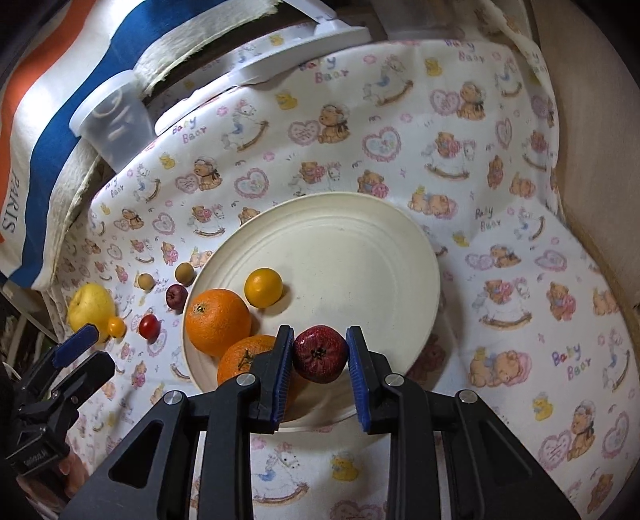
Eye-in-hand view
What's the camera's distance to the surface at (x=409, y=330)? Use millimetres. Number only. 131
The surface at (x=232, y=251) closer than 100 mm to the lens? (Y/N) N.
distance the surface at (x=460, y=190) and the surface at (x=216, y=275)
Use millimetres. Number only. 243
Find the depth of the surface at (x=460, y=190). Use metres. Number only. 0.193
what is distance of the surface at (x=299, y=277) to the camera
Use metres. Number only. 0.197
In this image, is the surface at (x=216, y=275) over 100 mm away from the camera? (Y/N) Y.
